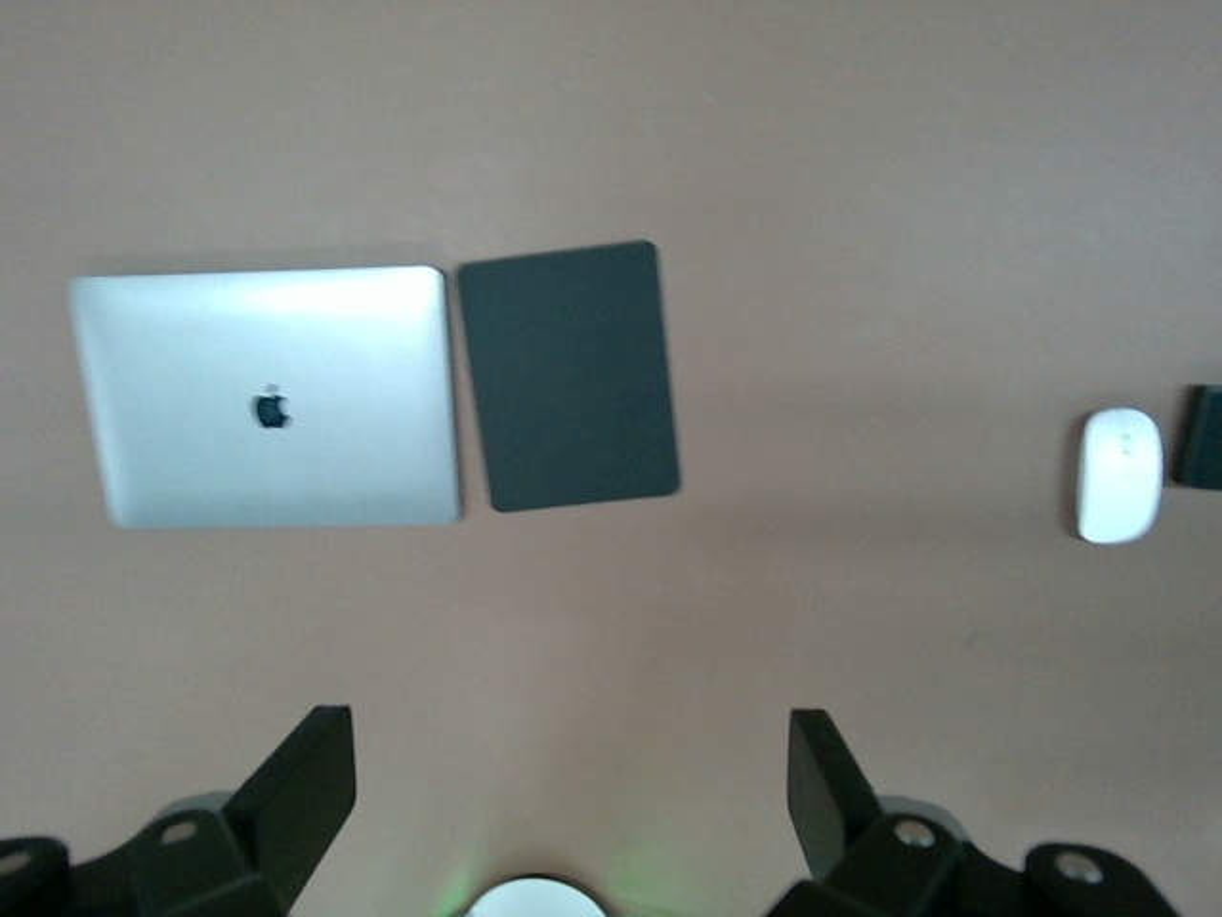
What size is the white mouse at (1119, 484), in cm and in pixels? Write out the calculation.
Real size: about 11.3 cm
Edges: (1119, 409), (1119, 543)
Size in the image = 543 - 409 = 134 px
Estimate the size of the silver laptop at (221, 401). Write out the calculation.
Real size: about 30.8 cm
Edges: (90, 406), (450, 394)
Size in the image = sqrt((450 - 90)^2 + (406 - 394)^2) = 360 px
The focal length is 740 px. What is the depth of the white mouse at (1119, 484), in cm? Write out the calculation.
Depth = focal length * real size / size in the image = 740 * 11.3 / 134 = 62.4 cm
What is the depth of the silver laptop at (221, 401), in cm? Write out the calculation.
Depth = focal length * real size / size in the image = 740 * 30.8 / 360 = 63.3 cm
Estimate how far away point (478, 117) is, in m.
0.567
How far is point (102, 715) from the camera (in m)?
0.687
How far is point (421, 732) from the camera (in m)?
0.683
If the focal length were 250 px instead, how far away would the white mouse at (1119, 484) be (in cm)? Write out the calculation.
Depth = focal length * real size / size in the image = 250 * 11.3 / 134 = 21.1 cm
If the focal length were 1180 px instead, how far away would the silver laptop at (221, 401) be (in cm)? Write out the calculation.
Depth = focal length * real size / size in the image = 1180 * 30.8 / 360 = 101.0 cm
